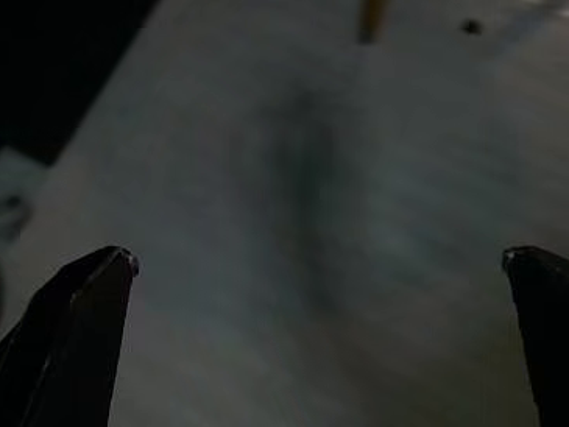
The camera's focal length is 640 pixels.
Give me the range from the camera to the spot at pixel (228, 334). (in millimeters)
761 millimeters
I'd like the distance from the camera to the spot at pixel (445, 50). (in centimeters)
80.2 centimeters
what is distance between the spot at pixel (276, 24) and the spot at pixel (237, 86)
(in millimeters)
98 millimeters
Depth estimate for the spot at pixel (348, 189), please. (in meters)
0.800 meters
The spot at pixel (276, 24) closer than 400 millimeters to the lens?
no
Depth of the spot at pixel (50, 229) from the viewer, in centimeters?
81.8 centimeters
